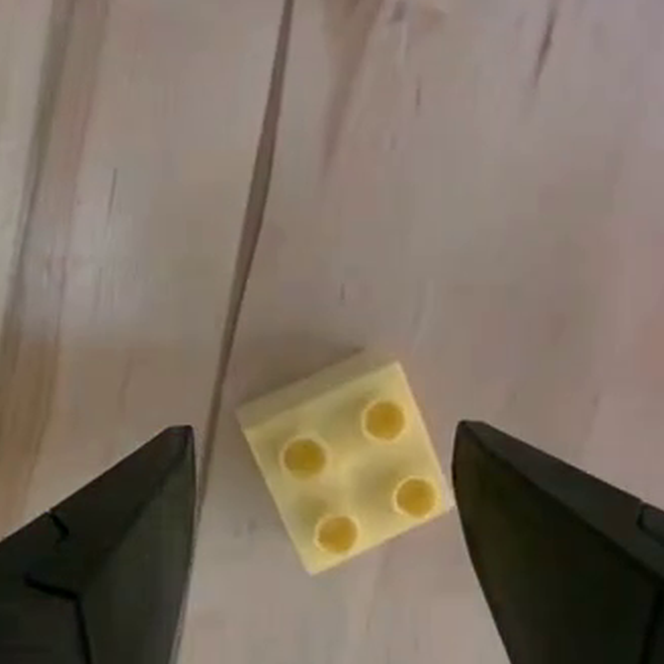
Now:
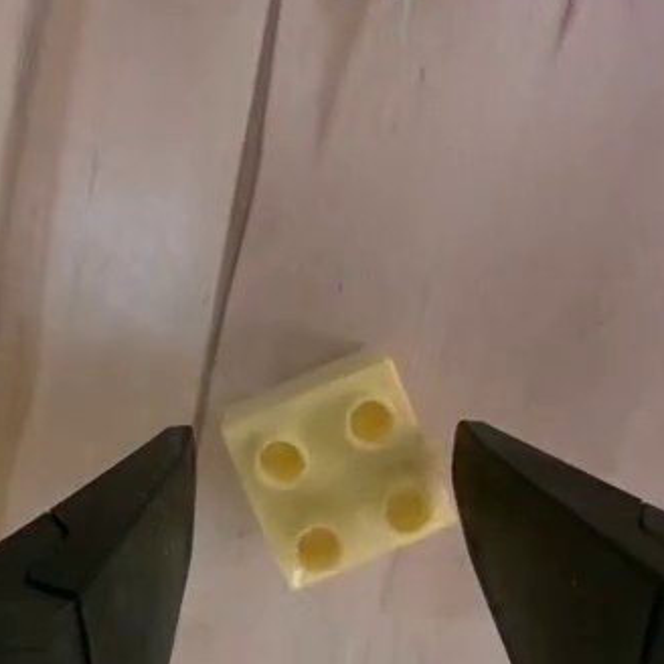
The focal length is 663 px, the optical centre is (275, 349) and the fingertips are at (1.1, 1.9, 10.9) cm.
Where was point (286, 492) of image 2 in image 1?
[307, 485]
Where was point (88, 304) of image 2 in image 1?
[108, 311]
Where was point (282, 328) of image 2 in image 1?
[290, 333]
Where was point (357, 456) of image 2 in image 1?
[371, 451]
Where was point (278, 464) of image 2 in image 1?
[299, 459]
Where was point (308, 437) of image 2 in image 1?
[328, 434]
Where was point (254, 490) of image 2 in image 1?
[276, 484]
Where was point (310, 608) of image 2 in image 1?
[318, 591]
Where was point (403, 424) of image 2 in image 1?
[412, 421]
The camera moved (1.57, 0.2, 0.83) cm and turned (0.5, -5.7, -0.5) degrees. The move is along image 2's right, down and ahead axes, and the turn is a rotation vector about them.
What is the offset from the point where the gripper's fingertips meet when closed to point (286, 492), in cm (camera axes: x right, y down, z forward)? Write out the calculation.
In image 1: (307, 485)
Lens distortion: small
Without the rotation = (307, 485) rotated by (-0.5, 5.7, 0.5) degrees = (373, 493)
Disparity in x = 373 - 286 = 87 px
Pixels from centre = 373 - 275 = 98 px
Depth = (focal length · move right - pixels from centre · move ahead) / disparity = (663 · 1.57 - 98 · 0.83) / 87 = (1040.91 - 81.34) / 87 = 959.57 / 87 = 11.0 cm
Right of the camera = (x - centre x) · depth / focal length = (286 - 275) · 11.0 / 663 = 0.2 cm
Down from the camera = (y - centre y) · depth / focal length = (492 - 349) · 11.0 / 663 = 2.4 cm
From the fingertips = (right, down, depth) - fingertips = (0.2, 2.4, 11.0) - (1.1, 1.9, 10.9) = (-0.9, 0.5, 0.1) cm
Between the fingers? yes
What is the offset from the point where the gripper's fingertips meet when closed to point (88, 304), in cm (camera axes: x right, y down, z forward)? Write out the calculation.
In image 1: (108, 311)
Lens distortion: small
Without the rotation = (108, 311) rotated by (-0.5, 5.7, 0.5) degrees = (177, 316)
Disparity in x = 177 - 88 = 89 px
Pixels from centre = 177 - 275 = -98 px
Depth = (focal length · move right - pixels from centre · move ahead) / disparity = (663 · 1.57 - (-98) · 0.83) / 89 = (1040.91 - (-81.34)) / 89 = 1122.25 / 89 = 12.6 cm
Right of the camera = (x - centre x) · depth / focal length = (88 - 275) · 12.6 / 663 = -3.6 cm
Down from the camera = (y - centre y) · depth / focal length = (304 - 349) · 12.6 / 663 = -0.9 cm
From the fingertips = (right, down, depth) - fingertips = (-3.6, -0.9, 12.6) - (1.1, 1.9, 10.9) = (-4.7, -2.8, 1.7) cm
Between the fingers? no
